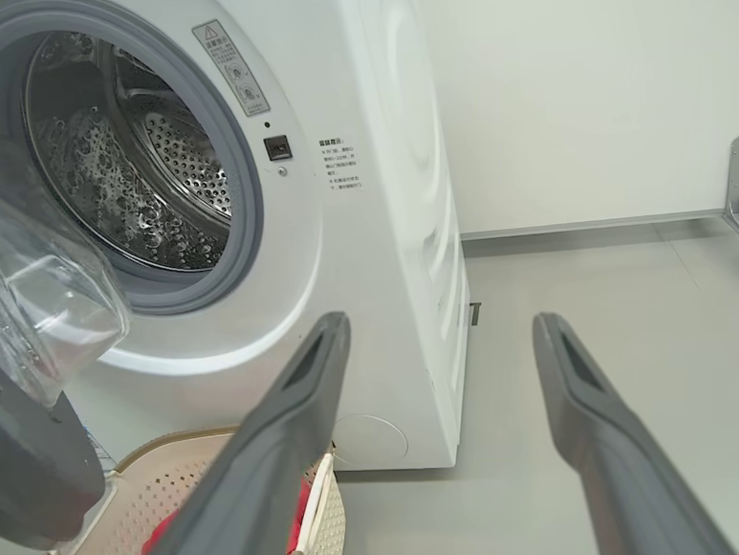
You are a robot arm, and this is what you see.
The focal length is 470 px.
**Question:** Estimate the camera's range to the point at (558, 359).
[A] 0.343 meters [B] 0.143 meters [C] 0.221 meters [D] 0.092 meters
**Answer:** D

**Question:** Estimate the camera's range to the point at (549, 91).
[A] 0.890 meters [B] 3.565 meters [C] 1.781 meters [D] 7.137 meters
**Answer:** A

**Question:** Estimate the camera's range to the point at (85, 334).
[A] 0.311 meters [B] 0.182 meters
**Answer:** A

**Question:** Estimate the camera's range to the point at (499, 282).
[A] 1.008 meters [B] 0.631 meters
**Answer:** A

**Question:** Estimate the camera's range to the point at (629, 455).
[A] 0.039 meters [B] 0.117 meters [C] 0.067 meters [D] 0.204 meters
**Answer:** C

**Question:** Estimate the camera's range to the point at (425, 126).
[A] 0.624 meters [B] 2.650 meters [C] 5.462 meters [D] 1.286 meters
**Answer:** A

